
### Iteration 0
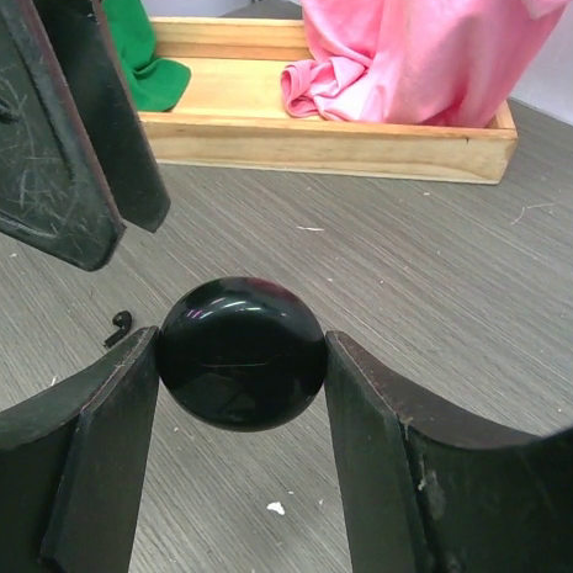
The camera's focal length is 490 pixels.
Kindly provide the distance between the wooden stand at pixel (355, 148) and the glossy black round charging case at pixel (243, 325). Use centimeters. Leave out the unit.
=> 37

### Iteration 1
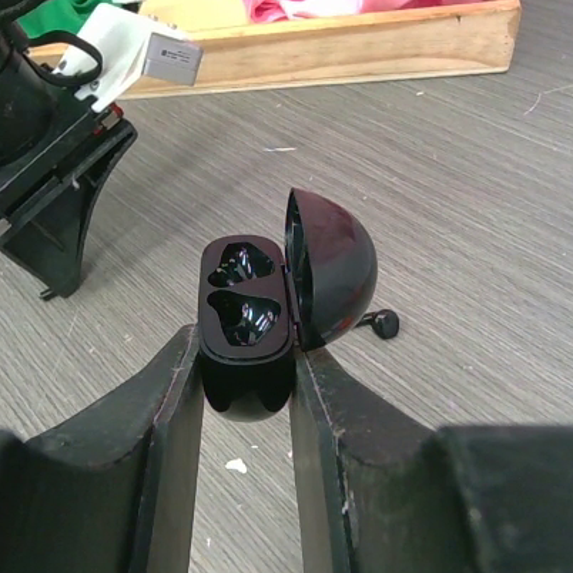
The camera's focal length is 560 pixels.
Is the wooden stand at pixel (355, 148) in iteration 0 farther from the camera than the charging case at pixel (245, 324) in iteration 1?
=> Yes.

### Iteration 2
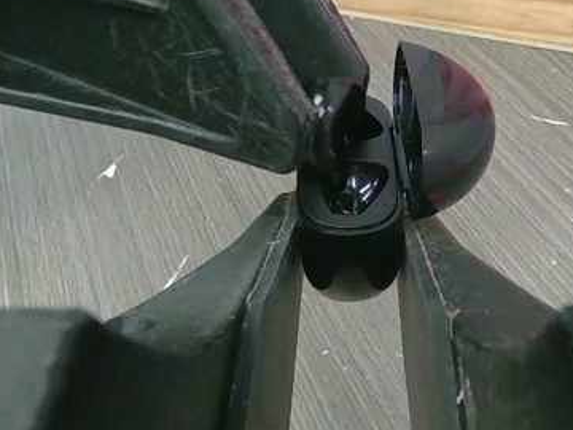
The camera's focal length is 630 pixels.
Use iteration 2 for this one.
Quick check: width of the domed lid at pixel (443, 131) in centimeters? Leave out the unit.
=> 2
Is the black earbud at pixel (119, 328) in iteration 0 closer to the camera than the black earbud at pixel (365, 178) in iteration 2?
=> No.
